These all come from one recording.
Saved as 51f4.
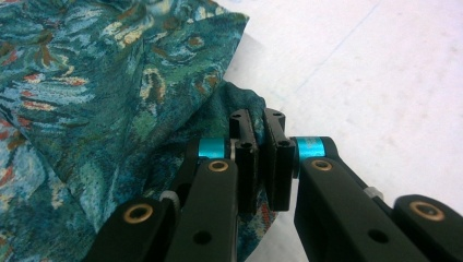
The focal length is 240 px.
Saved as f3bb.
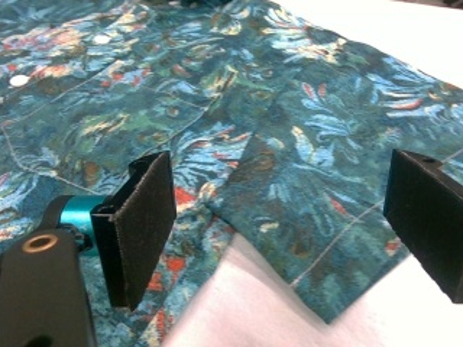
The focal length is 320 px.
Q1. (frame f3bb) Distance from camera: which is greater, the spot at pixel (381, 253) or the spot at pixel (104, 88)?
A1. spot at pixel (104, 88)

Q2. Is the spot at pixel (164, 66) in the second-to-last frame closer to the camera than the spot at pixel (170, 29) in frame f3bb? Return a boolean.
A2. True

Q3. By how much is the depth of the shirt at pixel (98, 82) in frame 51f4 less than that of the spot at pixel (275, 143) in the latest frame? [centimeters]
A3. 3.6

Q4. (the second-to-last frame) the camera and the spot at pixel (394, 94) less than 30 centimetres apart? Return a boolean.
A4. True

